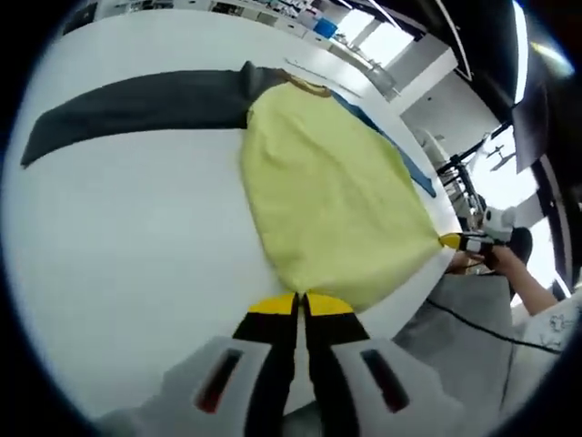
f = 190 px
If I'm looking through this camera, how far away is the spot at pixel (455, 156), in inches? 30.4
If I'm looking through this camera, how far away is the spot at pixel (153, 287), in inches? 3.6
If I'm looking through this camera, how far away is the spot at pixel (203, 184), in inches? 5.6
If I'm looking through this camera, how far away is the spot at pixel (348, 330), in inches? 2.7
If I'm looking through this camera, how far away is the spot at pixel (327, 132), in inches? 10.8
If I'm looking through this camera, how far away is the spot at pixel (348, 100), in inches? 17.4
